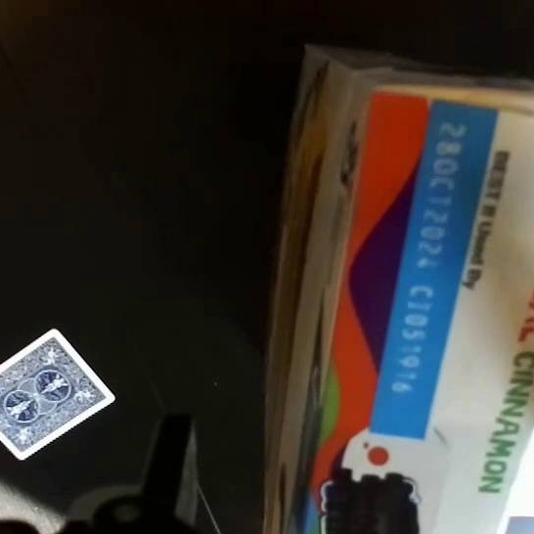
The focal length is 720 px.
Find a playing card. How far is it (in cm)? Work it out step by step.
Location: (38, 395)
Edges: (10, 358), (62, 433)
Size in pixels = √((62 − 10)² + (433 − 358)²) = 91 px
Real size ≈ 6.4 cm
Distance from the camera = focal length × real size / size in pixels = 720 × 6.4 / 91 = 50.6 cm
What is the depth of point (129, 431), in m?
0.50
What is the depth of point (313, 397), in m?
0.16
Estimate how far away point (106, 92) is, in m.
0.41
